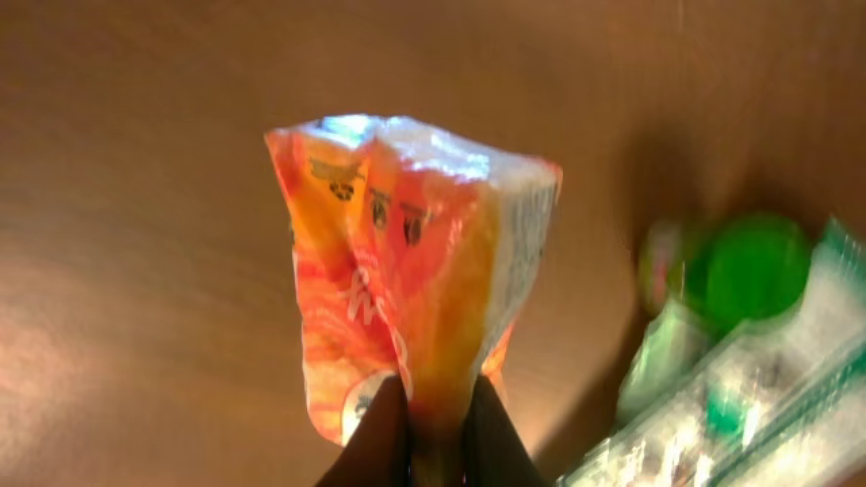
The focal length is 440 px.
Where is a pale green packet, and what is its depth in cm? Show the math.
Pixel: (701, 425)
Edge pixels: (704, 359), (766, 425)
Size in pixels = √((766 - 704)² + (425 - 359)²) = 91 px
Actual size ≈ 6.3 cm
Depth = focal length · actual size / size in pixels = 440 · 6.3 / 91 = 30.5 cm
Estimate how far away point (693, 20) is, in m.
0.329
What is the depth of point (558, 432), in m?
0.350
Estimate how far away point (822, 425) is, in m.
0.300
